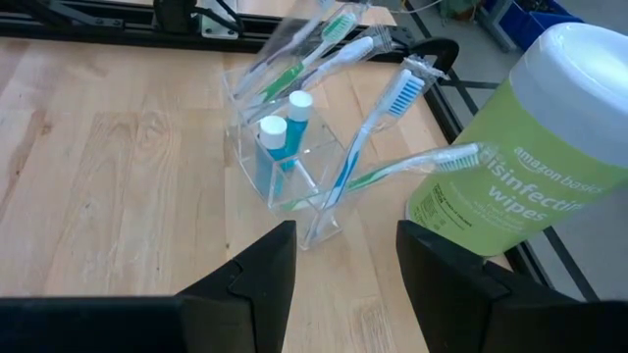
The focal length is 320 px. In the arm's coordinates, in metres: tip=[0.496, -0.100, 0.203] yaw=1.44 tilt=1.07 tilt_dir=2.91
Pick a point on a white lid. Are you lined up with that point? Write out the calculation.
White lid: at (587, 83)
Spot straight below the gripper: below the image
Error right in the image ≈ 0.137 m
Error up in the image ≈ 0.095 m
Image right, in the arm's axes = (cos(yaw), sin(yaw)) = (cos(1.44), sin(1.44)) = (0.130, 0.991)
Image up, in the arm's axes = (-sin(yaw), cos(yaw)) = (-0.991, 0.130)
Move = error right · image right + error up · image up = 0.137 · (0.130, 0.991) + 0.095 · (-0.991, 0.130) = (-0.076, 0.148) m
Goal = tip + move = (0.496, -0.100) + (-0.076, 0.148) = (0.420, 0.048) m
Distance to move = √((-0.076)² + 0.148²) = 0.166 m
Lined up (within 0.02 m)? 0.166 ≥ 0.02, so no
